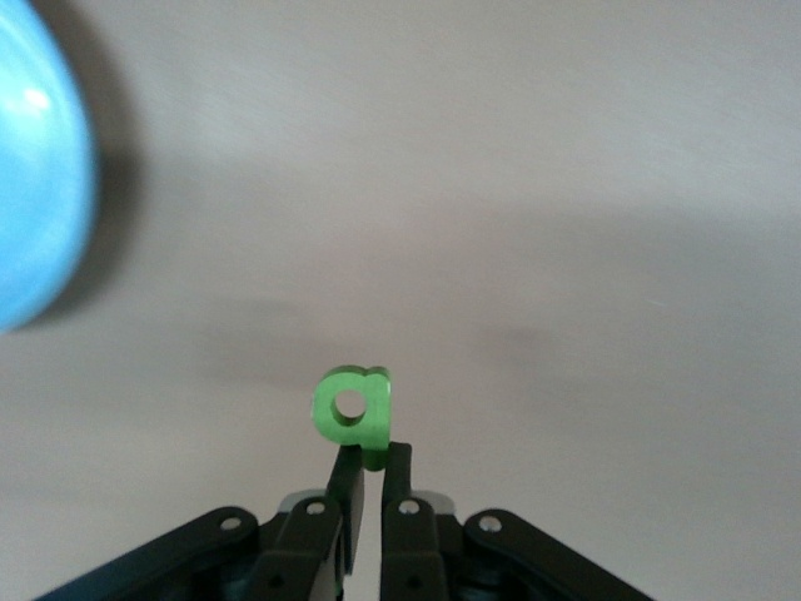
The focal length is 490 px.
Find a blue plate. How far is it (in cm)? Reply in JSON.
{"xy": [45, 132], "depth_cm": 23.5}
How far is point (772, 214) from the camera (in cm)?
22.6
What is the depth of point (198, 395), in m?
0.276
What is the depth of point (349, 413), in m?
0.230
